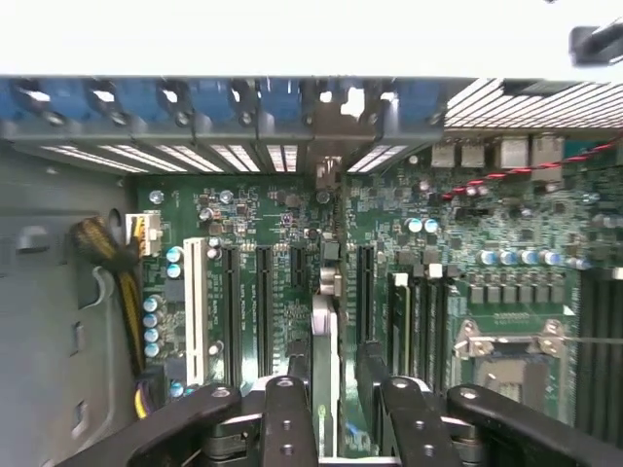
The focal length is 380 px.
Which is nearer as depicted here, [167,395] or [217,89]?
[217,89]

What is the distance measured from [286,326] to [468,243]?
124 mm

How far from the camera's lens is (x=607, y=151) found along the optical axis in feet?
0.734

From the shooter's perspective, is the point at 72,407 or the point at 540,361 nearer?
the point at 72,407

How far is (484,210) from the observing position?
0.224m

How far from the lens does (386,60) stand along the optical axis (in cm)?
8.3

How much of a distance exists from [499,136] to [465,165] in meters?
0.023

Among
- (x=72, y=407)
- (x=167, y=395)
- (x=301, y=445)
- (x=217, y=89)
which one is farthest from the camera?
(x=167, y=395)

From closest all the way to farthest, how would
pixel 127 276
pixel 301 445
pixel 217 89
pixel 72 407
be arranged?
pixel 301 445
pixel 217 89
pixel 72 407
pixel 127 276

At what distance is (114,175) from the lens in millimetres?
210

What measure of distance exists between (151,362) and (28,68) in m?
0.190

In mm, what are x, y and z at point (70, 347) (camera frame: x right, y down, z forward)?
(-108, 49, 170)

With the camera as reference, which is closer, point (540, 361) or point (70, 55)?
point (70, 55)

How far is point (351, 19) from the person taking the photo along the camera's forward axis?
0.269 feet

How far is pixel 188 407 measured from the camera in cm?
9.2

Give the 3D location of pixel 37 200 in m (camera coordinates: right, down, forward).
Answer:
(-0.107, -0.015, 0.149)

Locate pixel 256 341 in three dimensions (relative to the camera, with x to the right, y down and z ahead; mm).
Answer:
(-33, 63, 234)

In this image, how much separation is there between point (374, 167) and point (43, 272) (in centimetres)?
15.8

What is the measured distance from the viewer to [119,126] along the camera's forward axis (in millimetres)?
121

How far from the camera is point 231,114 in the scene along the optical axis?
11.6 centimetres

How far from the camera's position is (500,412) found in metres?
0.090

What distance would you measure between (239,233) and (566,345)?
0.218 m

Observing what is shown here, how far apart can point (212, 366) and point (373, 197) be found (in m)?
0.142
